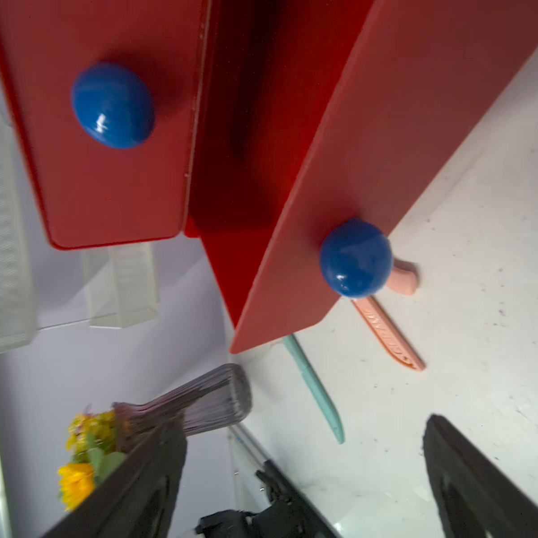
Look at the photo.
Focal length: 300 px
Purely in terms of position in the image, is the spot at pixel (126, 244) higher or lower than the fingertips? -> The spot at pixel (126, 244) is higher in the image.
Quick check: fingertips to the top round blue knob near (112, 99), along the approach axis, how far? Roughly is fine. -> About 8 cm.
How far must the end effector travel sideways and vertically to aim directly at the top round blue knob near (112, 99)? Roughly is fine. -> Move 8 cm left and 9 cm up.
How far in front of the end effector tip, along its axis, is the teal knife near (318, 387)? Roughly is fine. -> Roughly 20 cm.
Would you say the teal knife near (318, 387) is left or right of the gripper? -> Should be right.
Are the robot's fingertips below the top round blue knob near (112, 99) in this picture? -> Yes.
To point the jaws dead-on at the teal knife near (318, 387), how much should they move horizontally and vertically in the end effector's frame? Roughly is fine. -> Move 2 cm right and 19 cm down.
